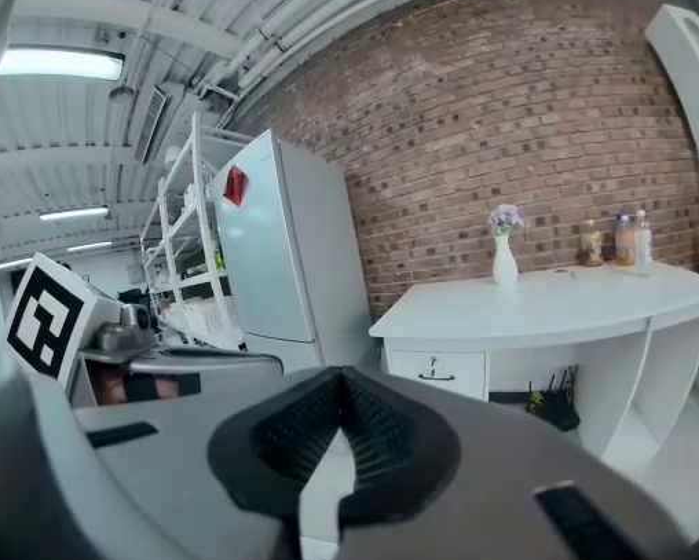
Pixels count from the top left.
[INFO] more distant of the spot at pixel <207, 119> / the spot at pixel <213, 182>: spot at pixel <207, 119>
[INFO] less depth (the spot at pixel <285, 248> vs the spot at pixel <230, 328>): spot at pixel <285, 248>
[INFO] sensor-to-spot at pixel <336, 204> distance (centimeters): 104.6
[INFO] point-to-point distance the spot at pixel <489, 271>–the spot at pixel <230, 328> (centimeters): 140.7
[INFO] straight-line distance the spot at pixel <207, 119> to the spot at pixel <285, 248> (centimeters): 202.4
